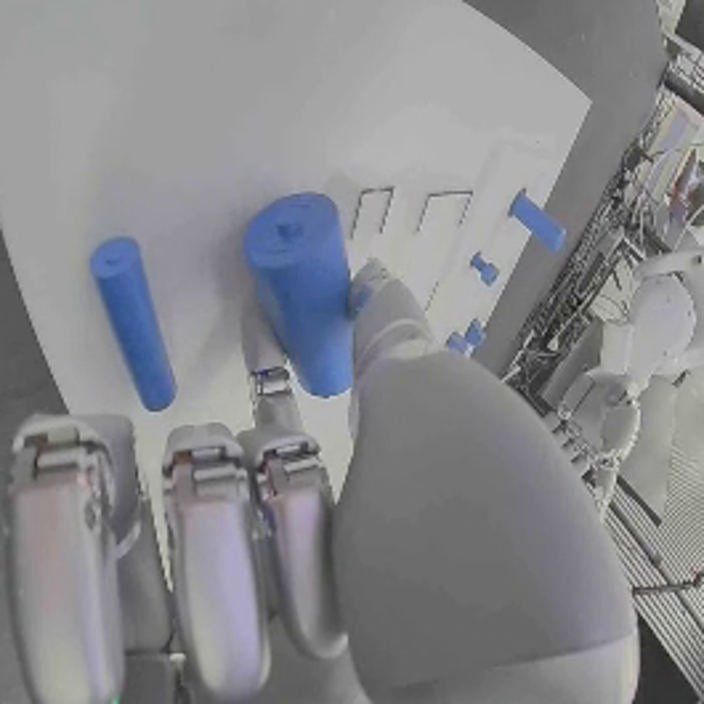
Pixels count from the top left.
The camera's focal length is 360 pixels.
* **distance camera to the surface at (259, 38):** 86mm
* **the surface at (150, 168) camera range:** 86mm
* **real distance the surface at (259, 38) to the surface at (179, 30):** 23mm
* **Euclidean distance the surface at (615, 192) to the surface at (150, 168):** 776mm
